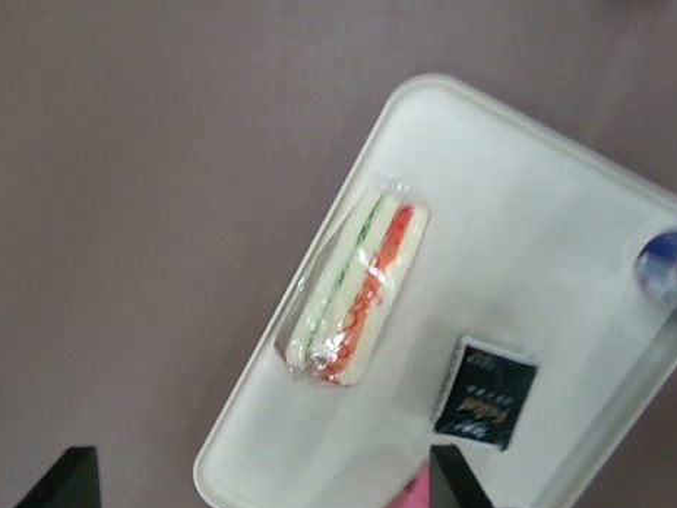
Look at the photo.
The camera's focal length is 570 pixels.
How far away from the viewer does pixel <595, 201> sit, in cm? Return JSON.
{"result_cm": 40}
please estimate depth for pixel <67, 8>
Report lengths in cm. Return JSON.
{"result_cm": 40}
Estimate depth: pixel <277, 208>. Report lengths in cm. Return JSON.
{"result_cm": 42}
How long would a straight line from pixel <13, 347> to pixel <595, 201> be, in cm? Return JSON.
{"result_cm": 47}
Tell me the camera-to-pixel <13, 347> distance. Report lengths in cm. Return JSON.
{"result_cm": 45}
